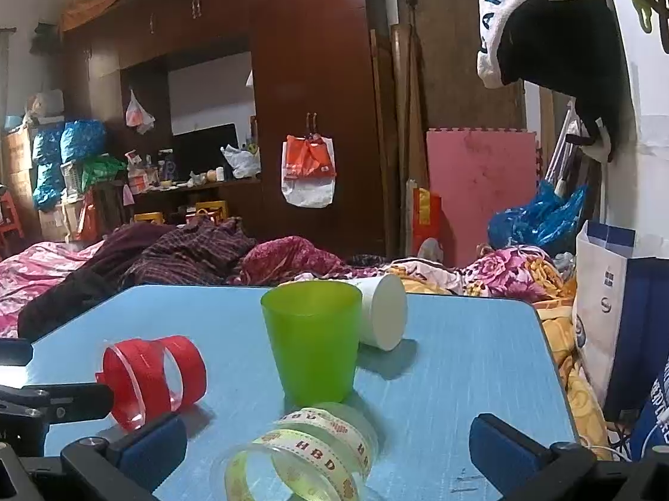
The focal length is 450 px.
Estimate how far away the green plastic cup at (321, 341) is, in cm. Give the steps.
Real size ≈ 6.2 cm
Opposite edges: (272, 348), (358, 337)
Apparent size = √((358 − 272)² + (348 − 337)²) = 87 px
Depth = focal length × real size ÷ apparent size = 450 × 6.2 ÷ 87 = 32.1 cm
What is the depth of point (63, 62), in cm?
297.5
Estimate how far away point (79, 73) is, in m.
2.950
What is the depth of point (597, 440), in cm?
62.1
